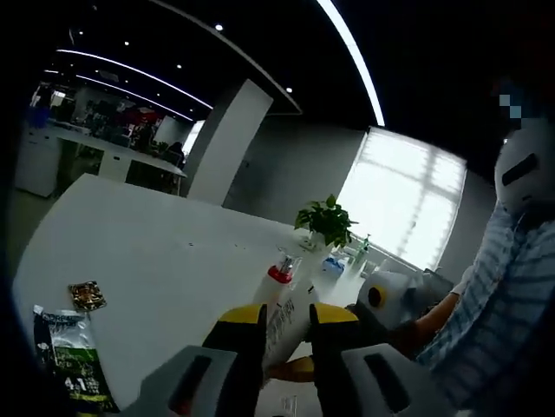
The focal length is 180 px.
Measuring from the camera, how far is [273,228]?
1.33 metres

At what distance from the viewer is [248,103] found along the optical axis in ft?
8.18

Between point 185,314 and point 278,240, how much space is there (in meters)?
0.81

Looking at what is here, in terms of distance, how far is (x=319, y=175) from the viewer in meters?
2.74

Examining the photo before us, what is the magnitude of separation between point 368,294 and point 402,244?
91.93 inches

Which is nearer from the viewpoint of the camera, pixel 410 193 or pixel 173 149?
pixel 410 193

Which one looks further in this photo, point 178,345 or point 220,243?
point 220,243

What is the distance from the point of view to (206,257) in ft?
1.54

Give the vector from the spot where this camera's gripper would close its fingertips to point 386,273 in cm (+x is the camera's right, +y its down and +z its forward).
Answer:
(11.8, 1.2, 5.6)

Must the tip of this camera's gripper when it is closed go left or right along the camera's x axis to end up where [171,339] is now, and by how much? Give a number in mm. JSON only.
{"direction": "left", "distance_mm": 161}

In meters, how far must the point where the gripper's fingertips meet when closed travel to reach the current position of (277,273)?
0.17

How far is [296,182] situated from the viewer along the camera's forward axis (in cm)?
293.3

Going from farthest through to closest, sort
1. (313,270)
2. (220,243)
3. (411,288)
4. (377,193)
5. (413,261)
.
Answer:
(377,193) > (413,261) > (313,270) > (220,243) > (411,288)

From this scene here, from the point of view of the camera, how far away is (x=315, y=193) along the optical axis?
2737 millimetres

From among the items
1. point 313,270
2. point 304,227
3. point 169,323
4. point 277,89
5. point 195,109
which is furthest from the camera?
point 195,109

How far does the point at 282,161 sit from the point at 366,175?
4.898 ft

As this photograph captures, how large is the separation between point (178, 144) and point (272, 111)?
7.558 feet

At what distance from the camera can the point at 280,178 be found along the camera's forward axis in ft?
10.15

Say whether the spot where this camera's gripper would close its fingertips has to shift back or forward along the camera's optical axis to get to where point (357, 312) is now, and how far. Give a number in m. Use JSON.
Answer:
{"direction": "forward", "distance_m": 0.078}

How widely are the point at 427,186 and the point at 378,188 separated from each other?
2.383ft

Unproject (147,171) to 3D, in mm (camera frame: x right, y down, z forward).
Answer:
(-2419, -827, 2450)

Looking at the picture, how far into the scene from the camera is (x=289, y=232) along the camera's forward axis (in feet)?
4.66

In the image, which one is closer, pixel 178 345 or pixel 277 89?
pixel 178 345

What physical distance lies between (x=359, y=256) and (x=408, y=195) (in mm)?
1489

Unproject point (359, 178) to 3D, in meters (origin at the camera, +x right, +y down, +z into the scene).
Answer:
(1.060, -0.579, 2.440)

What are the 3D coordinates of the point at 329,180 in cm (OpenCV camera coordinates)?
(66.1, -57.7, 264.4)

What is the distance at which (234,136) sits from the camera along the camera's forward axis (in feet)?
8.57
